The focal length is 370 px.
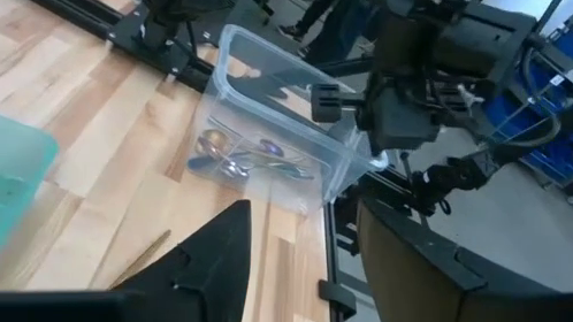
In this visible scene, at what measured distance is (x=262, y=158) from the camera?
0.474 metres

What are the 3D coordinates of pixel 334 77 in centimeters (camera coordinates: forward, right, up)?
(62.7, 8.0, 14.1)

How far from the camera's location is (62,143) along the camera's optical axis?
0.419m

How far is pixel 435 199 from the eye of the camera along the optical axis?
772mm

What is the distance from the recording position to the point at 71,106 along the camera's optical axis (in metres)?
0.462

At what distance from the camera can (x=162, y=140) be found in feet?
1.686

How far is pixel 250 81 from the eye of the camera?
578 mm

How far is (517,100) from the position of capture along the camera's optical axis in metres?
4.209

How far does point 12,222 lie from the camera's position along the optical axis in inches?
13.10

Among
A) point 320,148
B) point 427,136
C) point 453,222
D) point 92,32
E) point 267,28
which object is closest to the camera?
point 427,136

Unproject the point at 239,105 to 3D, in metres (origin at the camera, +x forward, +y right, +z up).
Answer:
(0.407, -0.051, 0.061)

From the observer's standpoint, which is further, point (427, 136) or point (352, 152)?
point (352, 152)

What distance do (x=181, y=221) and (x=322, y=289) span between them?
0.202 m

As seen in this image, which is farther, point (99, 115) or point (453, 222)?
point (453, 222)

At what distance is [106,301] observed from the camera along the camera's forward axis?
3.4 cm

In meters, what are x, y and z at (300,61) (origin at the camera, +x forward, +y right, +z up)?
(0.564, 0.022, 0.151)

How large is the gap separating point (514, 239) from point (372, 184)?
10.582ft

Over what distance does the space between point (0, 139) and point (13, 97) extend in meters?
0.117

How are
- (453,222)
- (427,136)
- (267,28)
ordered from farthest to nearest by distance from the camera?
(267,28) → (453,222) → (427,136)

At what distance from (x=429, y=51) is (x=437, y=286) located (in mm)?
336

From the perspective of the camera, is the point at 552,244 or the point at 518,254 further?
the point at 552,244

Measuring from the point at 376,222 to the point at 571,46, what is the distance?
5.314 metres

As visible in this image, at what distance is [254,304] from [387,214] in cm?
36.4
